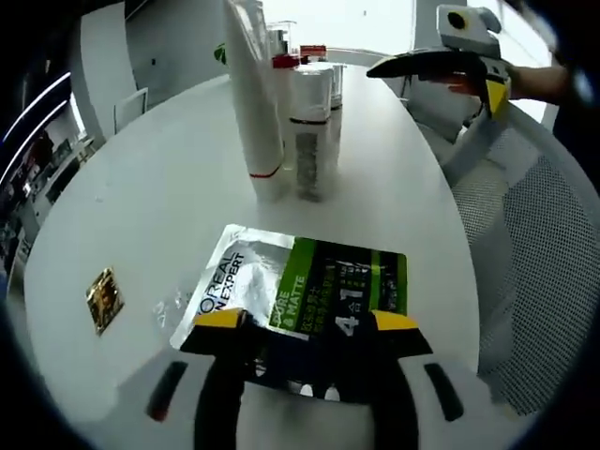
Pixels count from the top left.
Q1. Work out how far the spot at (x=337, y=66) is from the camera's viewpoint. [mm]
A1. 124

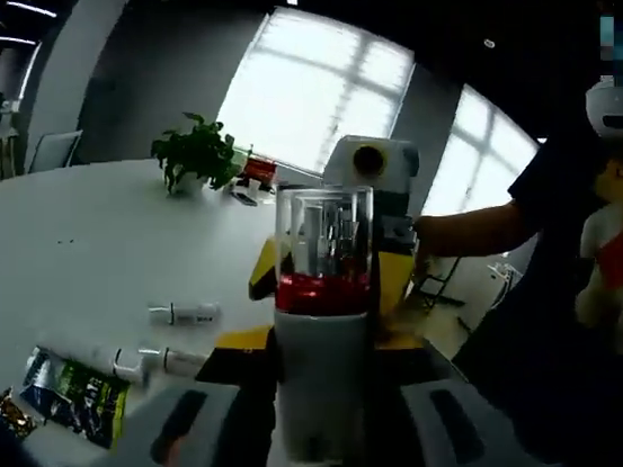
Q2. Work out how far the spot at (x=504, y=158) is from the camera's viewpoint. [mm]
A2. 2231

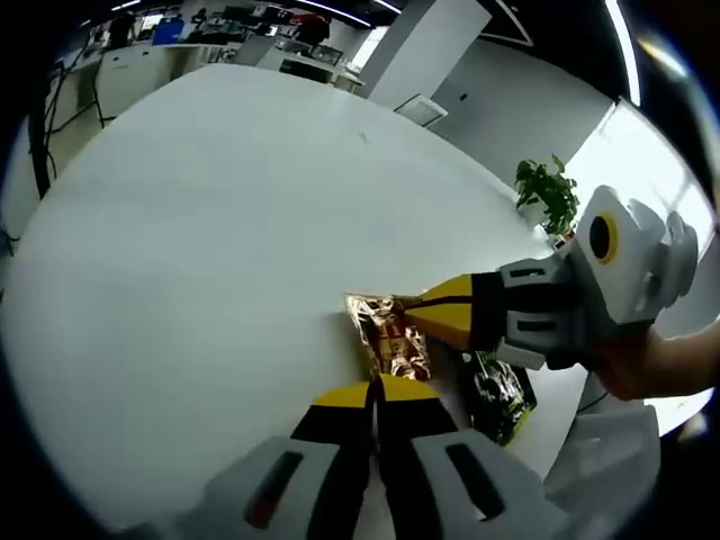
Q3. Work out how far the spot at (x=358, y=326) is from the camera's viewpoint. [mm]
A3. 137

